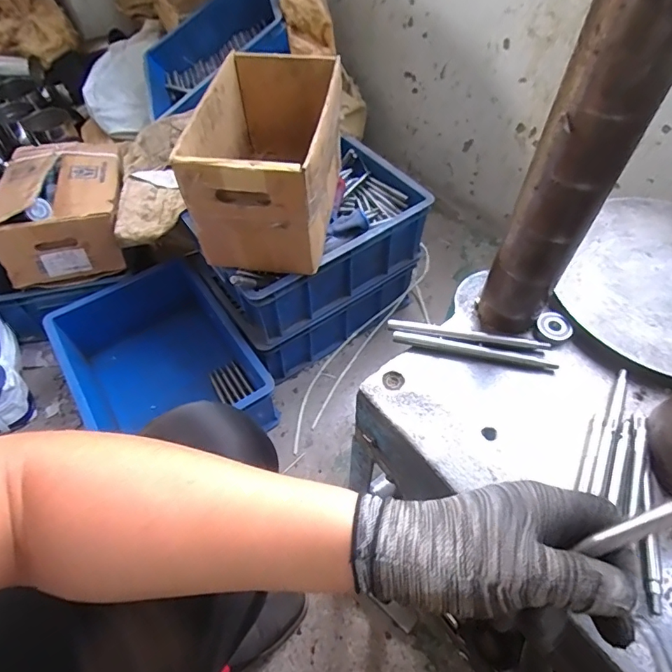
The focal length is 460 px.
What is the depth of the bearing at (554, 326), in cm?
48.4
